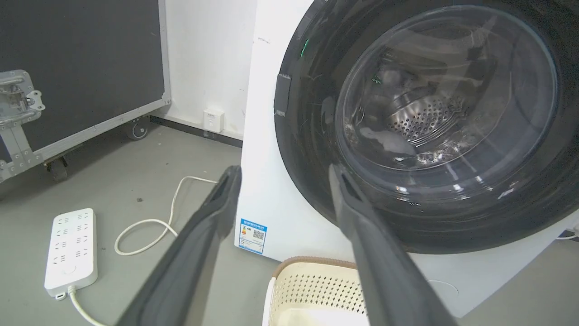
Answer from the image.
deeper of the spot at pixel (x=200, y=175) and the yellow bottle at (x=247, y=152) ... No yellow bottle visible
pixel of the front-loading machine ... (x=267, y=135)
